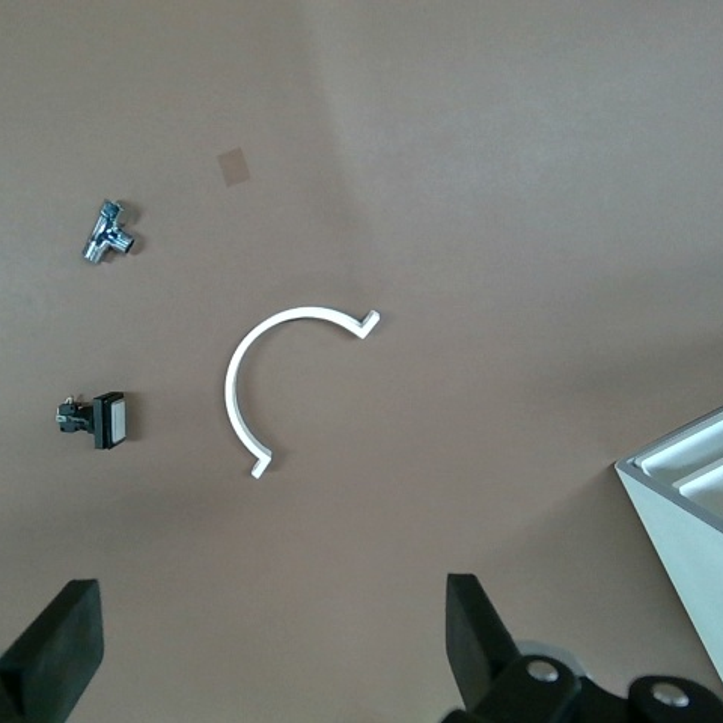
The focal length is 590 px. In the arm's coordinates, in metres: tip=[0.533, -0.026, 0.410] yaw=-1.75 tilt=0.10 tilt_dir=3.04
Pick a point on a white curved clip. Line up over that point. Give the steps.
White curved clip: pixel (306, 312)
Where the gripper would land: (299, 353)
Offset right in the picture ~ 0.007 m
Offset up in the picture ~ 0.041 m
Picture right, in the arm's axes = (cos(yaw), sin(yaw)) = (cos(-1.75), sin(-1.75)) = (-0.178, -0.984)
Picture up, in the arm's axes = (-sin(yaw), cos(yaw)) = (0.984, -0.178)
Move = offset right * picture right + offset up * picture up = 0.007 * (-0.178, -0.984) + 0.041 * (0.984, -0.178) = (0.039, -0.014) m
Target = tip + move = (0.533, -0.026) + (0.039, -0.014) = (0.572, -0.040) m
Length of the move = sqrt(0.039**2 + (-0.014)**2) = 0.041 m
Already lined up (within 0.02 m)? 0.041 >= 0.02, so no
